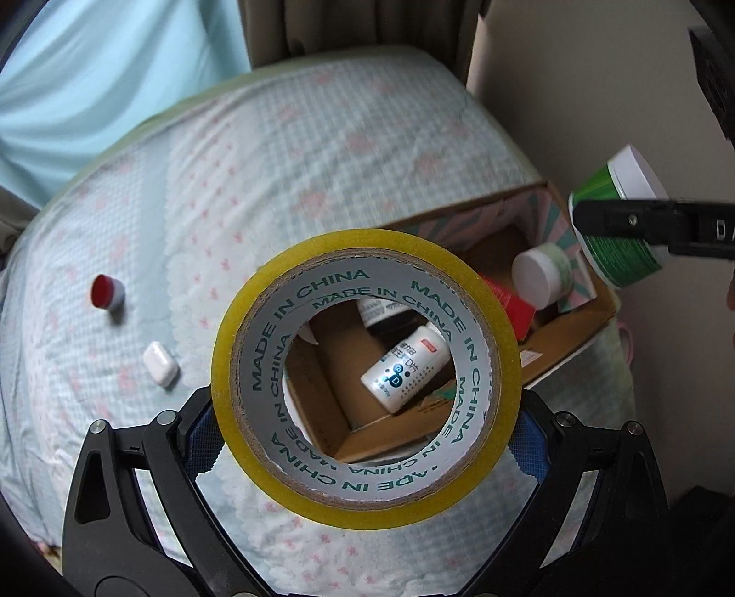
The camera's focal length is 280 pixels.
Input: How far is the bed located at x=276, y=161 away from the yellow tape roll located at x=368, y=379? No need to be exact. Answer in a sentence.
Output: I get 31 centimeters.
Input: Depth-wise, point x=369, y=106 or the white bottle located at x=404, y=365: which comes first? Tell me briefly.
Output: Looks like the white bottle located at x=404, y=365.
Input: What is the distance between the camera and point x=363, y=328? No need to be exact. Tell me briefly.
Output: Estimated at 29 centimeters.
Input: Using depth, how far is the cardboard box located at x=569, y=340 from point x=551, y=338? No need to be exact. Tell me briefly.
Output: Looks like 3 centimeters.
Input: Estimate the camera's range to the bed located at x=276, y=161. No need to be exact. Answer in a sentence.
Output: It's 36 centimeters away.
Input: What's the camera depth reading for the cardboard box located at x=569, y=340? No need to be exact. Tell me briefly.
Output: Maybe 21 centimeters.
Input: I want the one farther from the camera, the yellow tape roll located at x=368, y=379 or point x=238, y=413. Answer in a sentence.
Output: The farther one is the yellow tape roll located at x=368, y=379.
